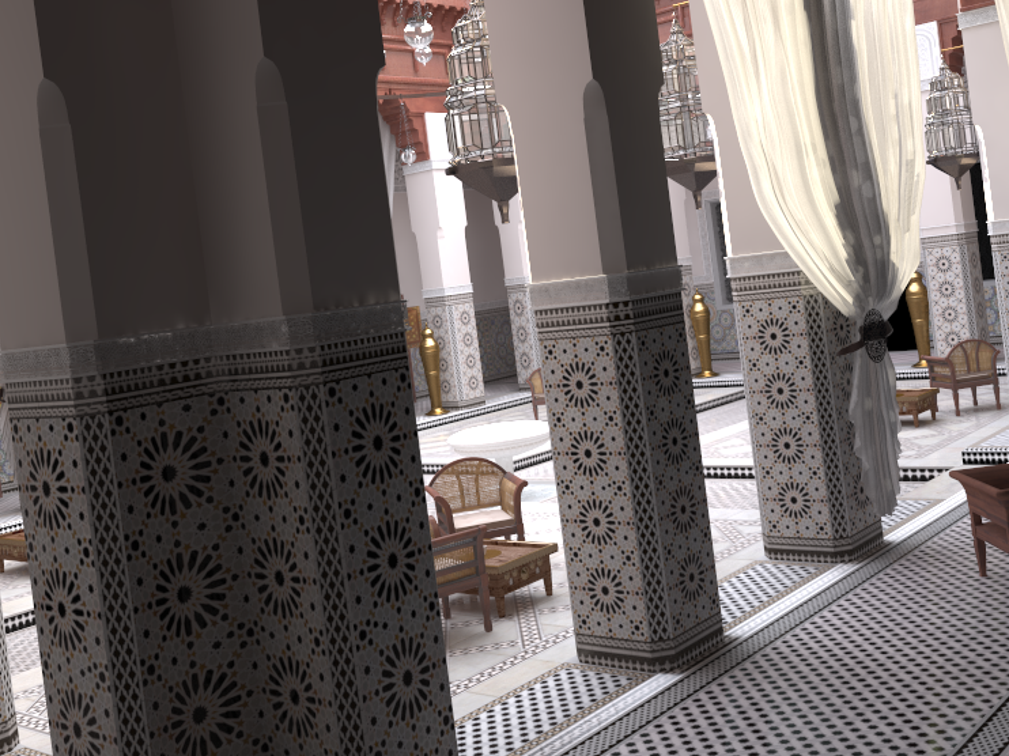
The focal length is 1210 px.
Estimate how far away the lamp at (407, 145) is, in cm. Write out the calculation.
Endpoints: (403, 100), (404, 165)
True size ≈ 33.3 cm
Size in the image = √((404 − 403)² + (165 − 100)²) = 65 px
Depth = focal length × true size / size in the image = 1210 × 33.3 / 65 = 619.9 cm
